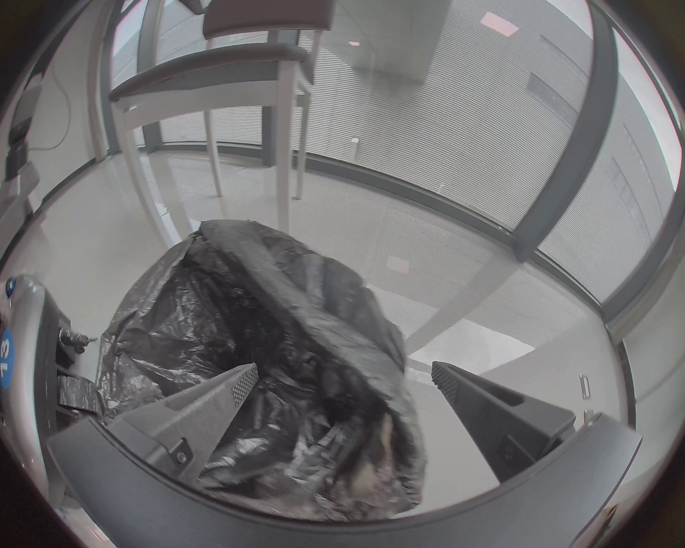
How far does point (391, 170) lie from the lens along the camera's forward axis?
87.2 cm

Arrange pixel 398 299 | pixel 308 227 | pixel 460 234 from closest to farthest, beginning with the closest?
pixel 398 299 → pixel 308 227 → pixel 460 234

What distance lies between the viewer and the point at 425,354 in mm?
371

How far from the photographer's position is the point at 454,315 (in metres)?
0.457

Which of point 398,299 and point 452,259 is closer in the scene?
point 398,299

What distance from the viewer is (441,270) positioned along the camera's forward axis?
573 mm

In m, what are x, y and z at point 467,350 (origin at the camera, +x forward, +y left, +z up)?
(0.388, -0.315, -0.192)

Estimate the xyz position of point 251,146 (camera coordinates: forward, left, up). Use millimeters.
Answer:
(912, 548, 772)

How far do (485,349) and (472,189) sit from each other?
81.2 cm

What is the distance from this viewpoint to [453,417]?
28.0cm

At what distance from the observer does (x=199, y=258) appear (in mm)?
148

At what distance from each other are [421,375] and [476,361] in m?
0.172

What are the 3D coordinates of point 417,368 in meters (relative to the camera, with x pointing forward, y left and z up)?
(0.347, -0.158, -0.199)

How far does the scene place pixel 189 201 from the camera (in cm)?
59.8

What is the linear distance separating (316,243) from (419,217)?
20.61 inches

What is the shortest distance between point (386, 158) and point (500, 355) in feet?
3.154

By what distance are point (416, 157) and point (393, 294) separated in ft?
2.477

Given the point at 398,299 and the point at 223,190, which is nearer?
the point at 398,299

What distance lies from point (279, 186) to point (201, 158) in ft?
3.910

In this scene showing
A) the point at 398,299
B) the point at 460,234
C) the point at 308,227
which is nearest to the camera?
the point at 398,299

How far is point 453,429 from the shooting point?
264 millimetres

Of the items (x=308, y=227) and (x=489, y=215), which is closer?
(x=308, y=227)

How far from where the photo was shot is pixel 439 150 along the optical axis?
732 millimetres
